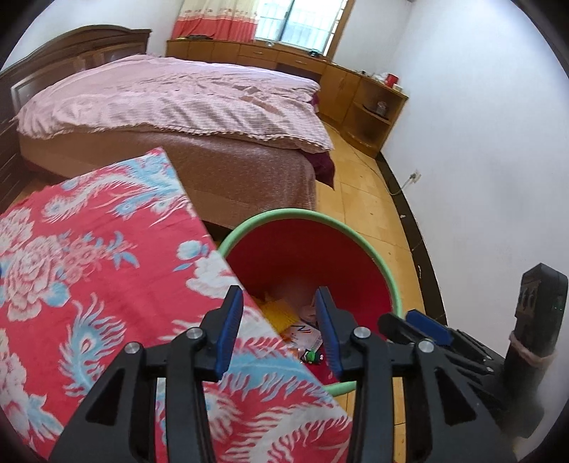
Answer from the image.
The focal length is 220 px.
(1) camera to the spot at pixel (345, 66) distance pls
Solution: 229.7 centimetres.
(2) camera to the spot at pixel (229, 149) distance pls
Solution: 58.6 centimetres.
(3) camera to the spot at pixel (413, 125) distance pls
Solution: 146.6 centimetres.
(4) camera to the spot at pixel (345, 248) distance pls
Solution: 32.9 centimetres.
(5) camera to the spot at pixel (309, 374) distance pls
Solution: 15.4 centimetres.
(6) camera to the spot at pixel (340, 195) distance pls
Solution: 140.3 centimetres.
